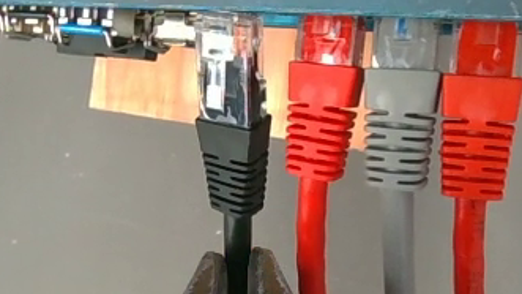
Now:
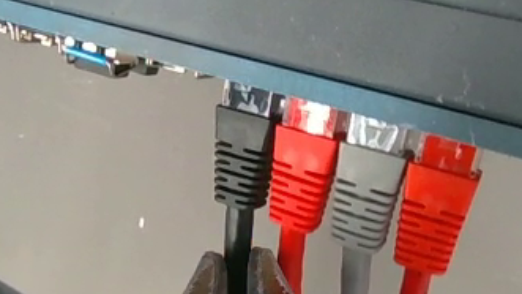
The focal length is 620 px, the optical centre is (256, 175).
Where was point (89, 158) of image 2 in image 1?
[82, 254]
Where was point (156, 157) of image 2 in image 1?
[153, 243]
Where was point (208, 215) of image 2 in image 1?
out of view
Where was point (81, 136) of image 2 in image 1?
[73, 232]
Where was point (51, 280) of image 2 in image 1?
out of view
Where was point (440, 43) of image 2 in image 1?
out of view
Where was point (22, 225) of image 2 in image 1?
out of view
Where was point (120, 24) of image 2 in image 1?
out of view
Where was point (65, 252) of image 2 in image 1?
out of view
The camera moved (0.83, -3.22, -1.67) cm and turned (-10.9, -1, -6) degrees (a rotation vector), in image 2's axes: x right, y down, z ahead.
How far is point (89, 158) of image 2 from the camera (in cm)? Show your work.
Match in image 1: (82, 254)
Lens distortion: small
Corrected for the turn = (82, 254) rotated by (10.9, 1, 6) degrees = (93, 118)
Disparity in y = 118 - 158 = -40 px
Pixels from centre = 118 - 175 = -57 px
Depth = (focal length * move down - pixels from centre * move ahead) / disparity = (620 * (-3.22) - (-57) * (-1.67)) / (-40) = (-1996.4 - 95.19) / (-40) = -2091.59 / (-40) = 52.3 cm
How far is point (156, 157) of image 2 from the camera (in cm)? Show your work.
Match in image 1: (153, 243)
Lens distortion: small
Corrected for the turn = (153, 243) rotated by (10.9, 1, 6) degrees = (164, 114)
Disparity in y = 114 - 157 = -43 px
Pixels from centre = 114 - 175 = -61 px
Depth = (focal length * move down - pixels from centre * move ahead) / disparity = (620 * (-3.22) - (-61) * (-1.67)) / (-43) = (-1996.4 - 101.87) / (-43) = -2098.27 / (-43) = 48.8 cm
